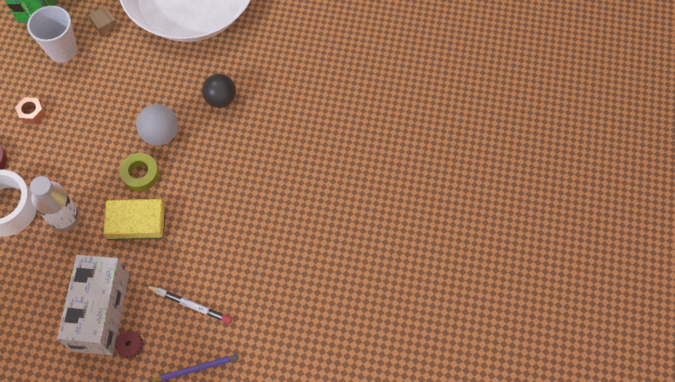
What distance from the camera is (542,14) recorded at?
1.502 metres

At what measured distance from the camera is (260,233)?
4.362 ft

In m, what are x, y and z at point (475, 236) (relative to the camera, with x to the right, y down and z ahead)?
(0.217, 0.072, 1.329)

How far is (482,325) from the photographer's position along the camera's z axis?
4.169ft

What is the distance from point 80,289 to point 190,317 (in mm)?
167

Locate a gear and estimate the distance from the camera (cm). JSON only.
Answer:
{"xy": [126, 341], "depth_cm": 124.4}

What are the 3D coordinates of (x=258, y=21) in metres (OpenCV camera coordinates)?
(-0.140, -0.299, 1.493)

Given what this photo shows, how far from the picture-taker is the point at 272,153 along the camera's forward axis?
1.387 m

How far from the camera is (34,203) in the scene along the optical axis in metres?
1.250

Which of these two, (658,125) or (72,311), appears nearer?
(72,311)

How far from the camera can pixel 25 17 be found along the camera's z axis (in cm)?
147.3

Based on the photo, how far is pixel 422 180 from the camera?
136.9 centimetres

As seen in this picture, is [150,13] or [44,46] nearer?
[44,46]

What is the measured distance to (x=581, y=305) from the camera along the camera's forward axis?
128.4 cm

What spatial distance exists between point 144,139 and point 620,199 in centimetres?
77.1

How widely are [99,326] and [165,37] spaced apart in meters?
0.514

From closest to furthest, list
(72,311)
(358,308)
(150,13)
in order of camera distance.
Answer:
(72,311) < (358,308) < (150,13)

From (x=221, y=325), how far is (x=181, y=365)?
8.2 centimetres
